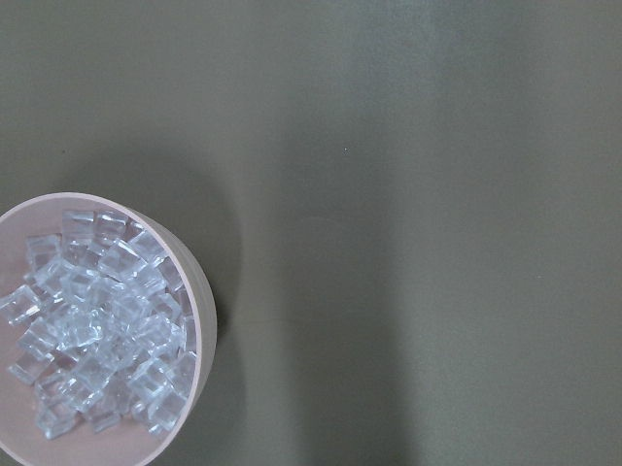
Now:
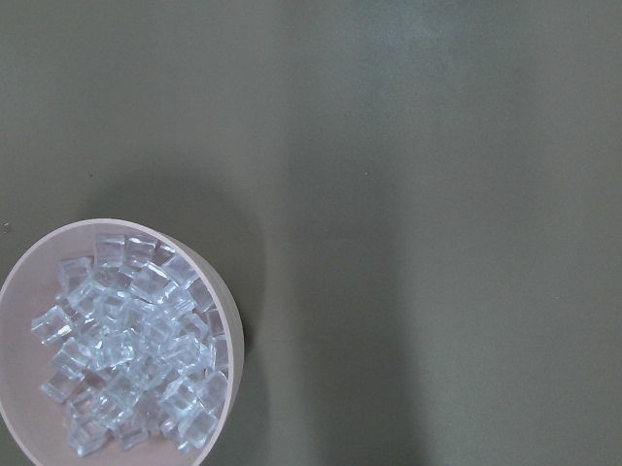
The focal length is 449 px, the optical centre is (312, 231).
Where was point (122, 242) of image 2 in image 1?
[92, 218]
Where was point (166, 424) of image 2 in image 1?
[137, 406]
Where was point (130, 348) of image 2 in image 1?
[99, 327]
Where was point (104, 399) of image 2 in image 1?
[73, 381]
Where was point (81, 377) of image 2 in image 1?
[50, 358]
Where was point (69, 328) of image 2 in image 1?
[37, 308]
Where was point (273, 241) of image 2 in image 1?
[250, 219]
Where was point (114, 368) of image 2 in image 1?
[84, 349]
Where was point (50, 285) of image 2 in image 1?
[17, 264]
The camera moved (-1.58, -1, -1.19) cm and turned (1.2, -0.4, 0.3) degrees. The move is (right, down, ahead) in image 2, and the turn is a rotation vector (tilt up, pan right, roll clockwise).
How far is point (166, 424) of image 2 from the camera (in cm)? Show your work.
Match in image 1: (137, 406)
Lens distortion: small
Corrected for the turn = (137, 406) rotated by (-1.2, 0.4, -0.3) degrees = (140, 417)
Disparity in x = 140 − 166 = -26 px
Pixels from centre = 140 − 312 = -172 px
Depth = (focal length × move right − pixels from centre × move ahead) / disparity = (449 × (-1.58) − (-172) × (-1.19)) / (-26) = (-709.42 − 204.68) / (-26) = -914.1 / (-26) = 35.2 cm
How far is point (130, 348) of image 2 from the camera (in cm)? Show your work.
Match in image 1: (99, 327)
Lens distortion: small
Corrected for the turn = (99, 327) rotated by (-1.2, 0.4, -0.3) degrees = (102, 338)
Disparity in x = 102 − 130 = -28 px
Pixels from centre = 102 − 312 = -210 px
Depth = (focal length × move right − pixels from centre × move ahead) / disparity = (449 × (-1.58) − (-210) × (-1.19)) / (-28) = (-709.42 − 249.9) / (-28) = -959.32 / (-28) = 34.3 cm
